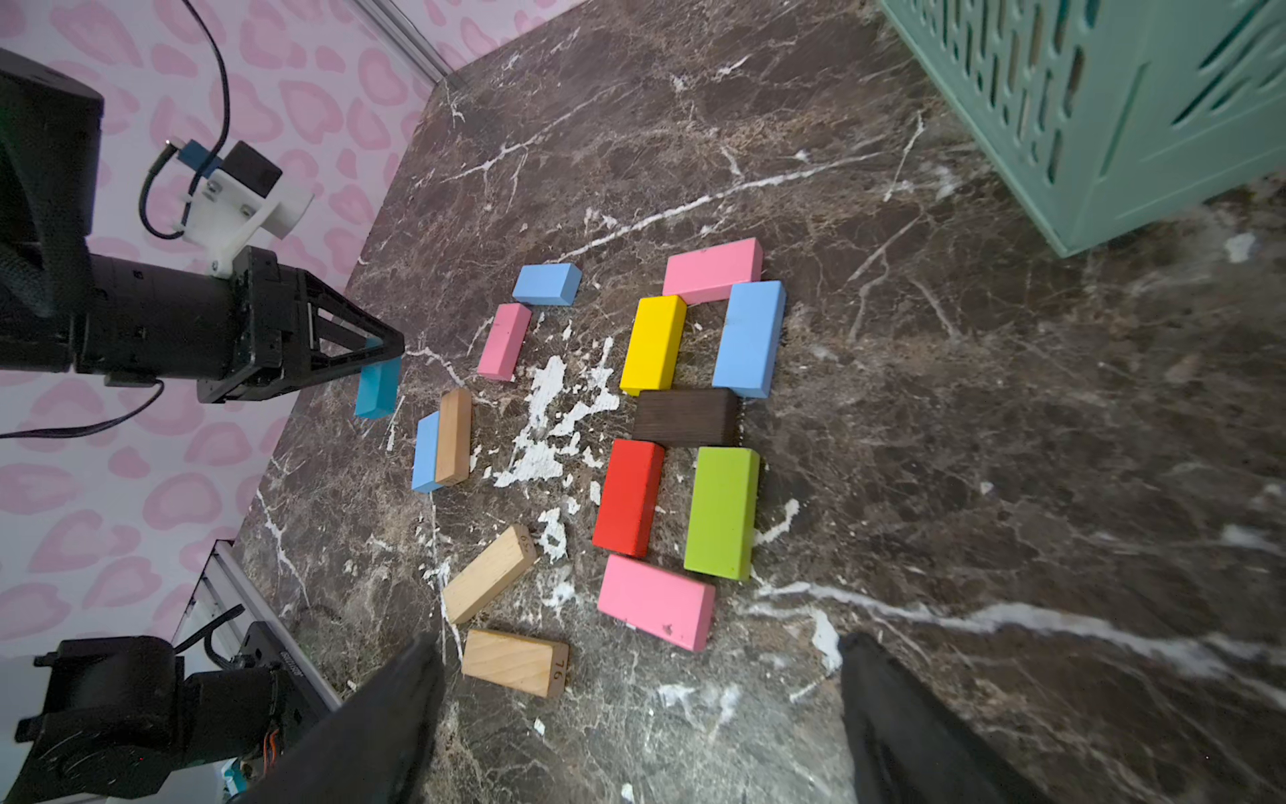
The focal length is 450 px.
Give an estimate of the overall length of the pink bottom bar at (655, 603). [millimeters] 62 millimeters
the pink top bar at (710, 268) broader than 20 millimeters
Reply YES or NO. YES
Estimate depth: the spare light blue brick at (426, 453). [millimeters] 381 millimeters
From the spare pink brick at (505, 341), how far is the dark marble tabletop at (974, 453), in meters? 0.320 meters
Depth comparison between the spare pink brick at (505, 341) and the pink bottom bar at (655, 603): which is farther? The spare pink brick
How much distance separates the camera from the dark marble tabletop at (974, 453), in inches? 7.6 inches
